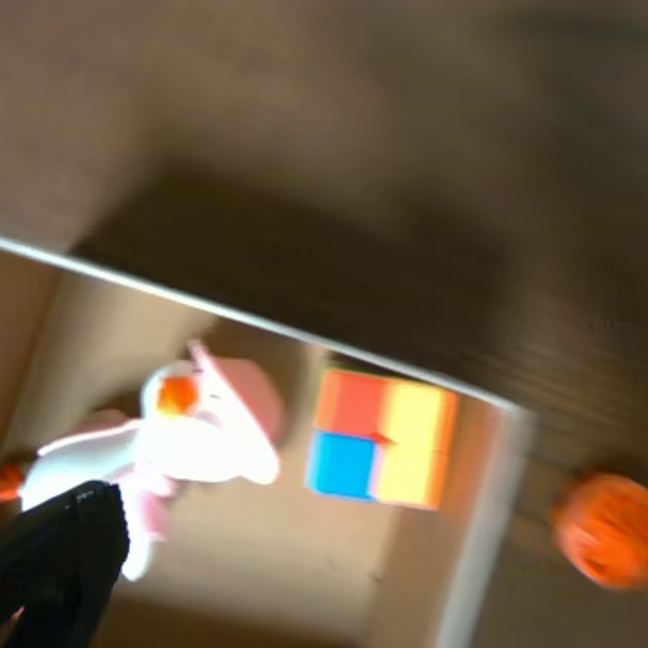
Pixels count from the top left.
How wide must the gripper open to fit around the colour cube at (386, 416)?
[1] 5.4 cm [2] 3.0 cm [3] 9.9 cm

1

Which is at a greater distance from the camera, the orange disc at (612, 519) or the colour cube at (386, 416)?
[1] the colour cube [2] the orange disc

2

